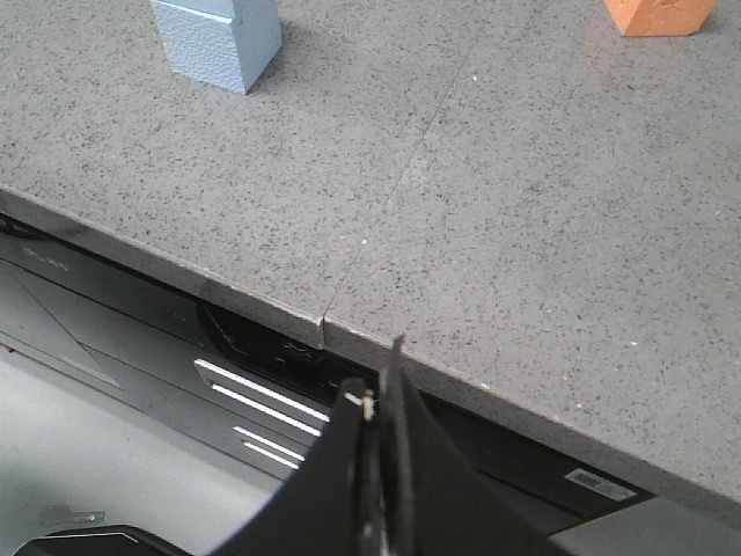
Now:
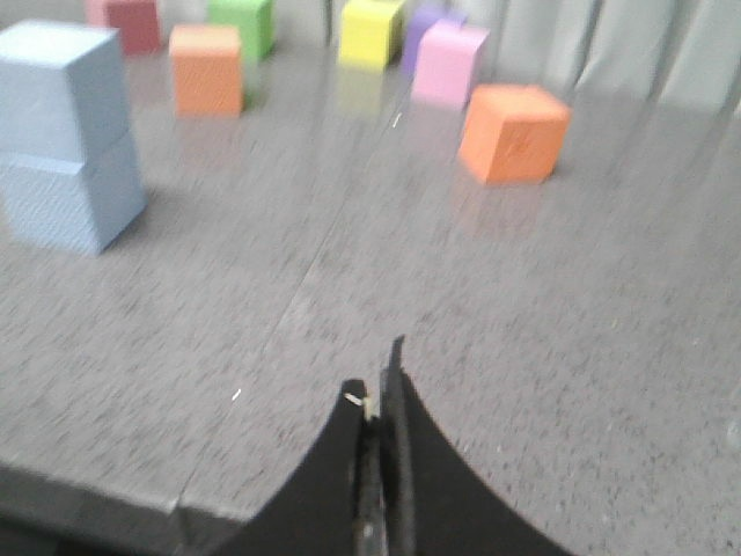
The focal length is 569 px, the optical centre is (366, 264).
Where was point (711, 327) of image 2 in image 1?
out of view
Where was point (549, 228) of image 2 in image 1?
[680, 96]
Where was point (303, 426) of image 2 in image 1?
[417, 275]
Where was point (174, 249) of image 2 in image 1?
[310, 93]
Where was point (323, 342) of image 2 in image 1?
[438, 201]
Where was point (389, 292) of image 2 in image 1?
[504, 157]
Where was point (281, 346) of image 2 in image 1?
[402, 202]
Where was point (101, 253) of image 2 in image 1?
[249, 91]
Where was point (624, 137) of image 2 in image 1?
out of view
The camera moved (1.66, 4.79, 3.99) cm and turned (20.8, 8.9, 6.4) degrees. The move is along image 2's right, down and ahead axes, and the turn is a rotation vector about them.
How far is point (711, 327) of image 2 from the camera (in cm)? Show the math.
In image 1: out of view, so can't triangulate
Depth ≈ 36.5 cm
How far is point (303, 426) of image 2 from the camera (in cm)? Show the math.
In image 1: (417, 275)
Lens distortion: small
Corrected for the turn = (417, 275) rotated by (-20.8, -8.9, -6.4) degrees = (341, 491)
Disparity in y = 491 - 426 = 65 px
Pixels from centre = 491 - 264 = 227 px
Depth = (focal length × move down - pixels from centre × move ahead) / disparity = (569 × 4.79 - 227 × 3.99) / 65 = (2725.51 - 905.73) / 65 = 1819.78 / 65 = 28.0 cm
